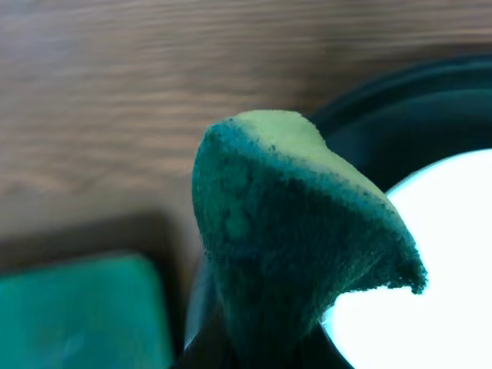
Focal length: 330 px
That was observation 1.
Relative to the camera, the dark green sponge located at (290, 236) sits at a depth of 61 millimetres.
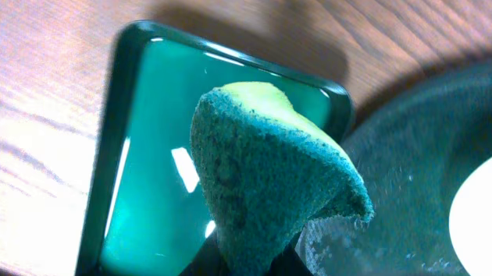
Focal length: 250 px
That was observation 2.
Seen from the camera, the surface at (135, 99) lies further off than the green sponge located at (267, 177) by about 166 millimetres.
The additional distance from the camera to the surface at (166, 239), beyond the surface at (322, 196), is 200 millimetres.
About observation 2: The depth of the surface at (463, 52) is 221 millimetres.
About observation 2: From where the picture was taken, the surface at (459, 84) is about 227 millimetres away.
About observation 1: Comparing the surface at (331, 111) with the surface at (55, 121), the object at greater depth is the surface at (55, 121).
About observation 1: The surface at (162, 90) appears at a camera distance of 247 millimetres.
